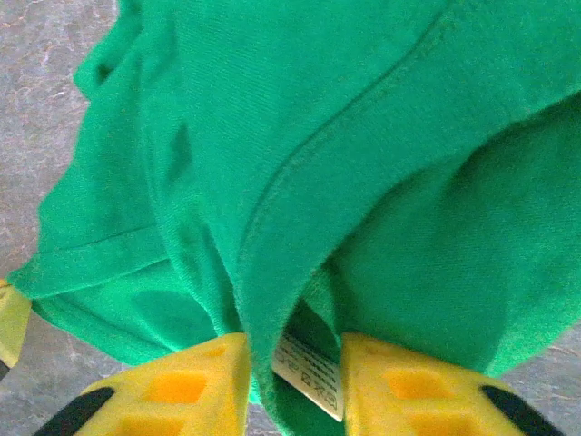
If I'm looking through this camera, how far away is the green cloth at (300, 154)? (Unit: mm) ~66 mm.
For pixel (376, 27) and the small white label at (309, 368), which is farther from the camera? The small white label at (309, 368).
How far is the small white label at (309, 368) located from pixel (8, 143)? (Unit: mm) ~206 mm.
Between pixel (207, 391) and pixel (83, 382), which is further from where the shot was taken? Pixel (83, 382).
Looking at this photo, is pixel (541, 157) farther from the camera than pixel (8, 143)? Nope.
